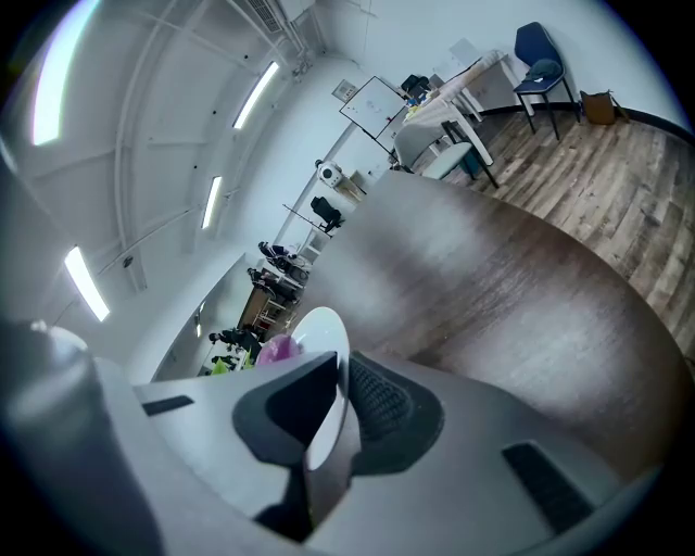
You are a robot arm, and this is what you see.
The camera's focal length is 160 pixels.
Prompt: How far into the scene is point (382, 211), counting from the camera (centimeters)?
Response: About 54.4 centimeters.

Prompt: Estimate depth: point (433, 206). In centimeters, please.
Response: About 30.8 centimeters.

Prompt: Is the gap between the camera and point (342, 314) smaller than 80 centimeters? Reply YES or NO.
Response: YES.

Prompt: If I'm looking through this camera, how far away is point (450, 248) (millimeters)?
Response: About 226 millimeters.

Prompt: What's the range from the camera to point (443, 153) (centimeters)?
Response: About 100.6 centimeters.

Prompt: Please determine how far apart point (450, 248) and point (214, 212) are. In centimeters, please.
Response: About 529.0 centimeters.

